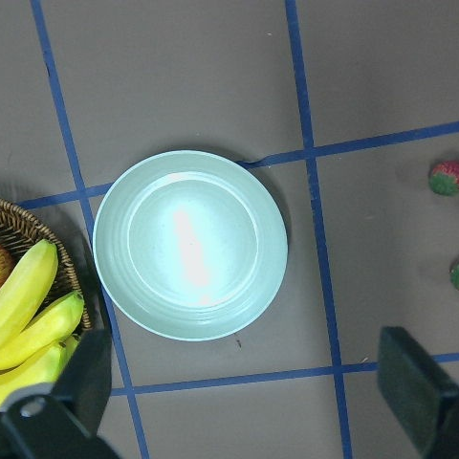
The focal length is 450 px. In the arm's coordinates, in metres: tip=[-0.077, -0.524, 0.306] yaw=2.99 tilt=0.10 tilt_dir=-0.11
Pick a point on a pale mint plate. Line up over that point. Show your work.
Pale mint plate: at (189, 233)
Where the gripper would land: (257, 206)
Gap right in the picture ≈ -0.069 m
Gap up in the picture ≈ -0.031 m
Picture right, in the arm's axes = (cos(yaw), sin(yaw)) = (cos(2.99), sin(2.99)) = (-0.989, 0.151)
Picture up, in the arm's axes = (-sin(yaw), cos(yaw)) = (-0.151, -0.989)
Move = gap right · picture right + gap up · picture up = -0.069 · (-0.989, 0.151) + (-0.031) · (-0.151, -0.989) = (0.073, 0.020) m
New position = tip + move = (-0.077, -0.524) + (0.073, 0.020) = (-0.004, -0.504) m
Distance to move = √(0.073² + 0.020²) = 0.076 m
Lined up to begin with (within 0.02 m)? 0.076 ≥ 0.02, so no
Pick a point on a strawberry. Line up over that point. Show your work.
Strawberry: at (448, 177)
Where the gripper would land: (257, 206)
Gap right in the picture ≈ 0.170 m
Gap up in the picture ≈ 0.029 m
Picture right, in the arm's axes = (cos(yaw), sin(yaw)) = (cos(2.99), sin(2.99)) = (-0.989, 0.151)
Picture up, in the arm's axes = (-sin(yaw), cos(yaw)) = (-0.151, -0.989)
Move = gap right · picture right + gap up · picture up = 0.170 · (-0.989, 0.151) + 0.029 · (-0.151, -0.989) = (-0.173, -0.003) m
New position = tip + move = (-0.077, -0.524) + (-0.173, -0.003) = (-0.250, -0.527) m
Distance to move = √((-0.173)² + (-0.003)²) = 0.173 m
Lined up to begin with (within 0.02 m)? 0.173 ≥ 0.02, so no
